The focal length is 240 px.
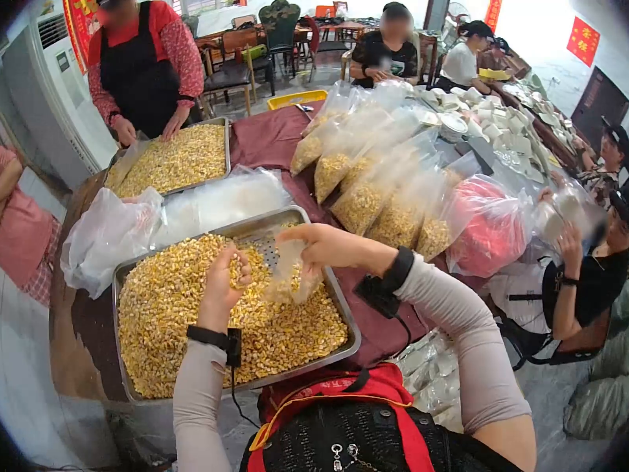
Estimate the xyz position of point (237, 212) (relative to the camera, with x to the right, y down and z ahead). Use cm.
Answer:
(-20.7, -6.1, 62.6)

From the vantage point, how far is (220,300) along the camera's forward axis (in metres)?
0.35

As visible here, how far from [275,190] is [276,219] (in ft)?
0.31

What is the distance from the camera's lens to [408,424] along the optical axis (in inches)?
7.04

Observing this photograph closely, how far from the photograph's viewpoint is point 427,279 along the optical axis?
0.28 m

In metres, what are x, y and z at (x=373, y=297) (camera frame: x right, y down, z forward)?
(0.081, 0.084, 0.314)

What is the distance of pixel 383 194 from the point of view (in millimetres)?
575

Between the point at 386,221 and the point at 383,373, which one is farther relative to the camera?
the point at 386,221

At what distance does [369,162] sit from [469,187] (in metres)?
0.31

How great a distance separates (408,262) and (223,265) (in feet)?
0.93

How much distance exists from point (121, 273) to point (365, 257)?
2.167 feet

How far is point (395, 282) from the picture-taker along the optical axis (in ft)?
0.97

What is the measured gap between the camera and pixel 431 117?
75.9cm

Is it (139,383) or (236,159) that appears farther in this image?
(236,159)

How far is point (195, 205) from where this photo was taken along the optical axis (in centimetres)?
63.2

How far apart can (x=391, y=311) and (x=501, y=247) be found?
0.42m

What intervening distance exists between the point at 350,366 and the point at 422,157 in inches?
22.74

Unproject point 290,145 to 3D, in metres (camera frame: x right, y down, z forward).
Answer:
(-0.085, -0.312, 0.792)

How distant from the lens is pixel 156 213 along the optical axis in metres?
0.60

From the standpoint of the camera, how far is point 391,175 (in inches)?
23.20
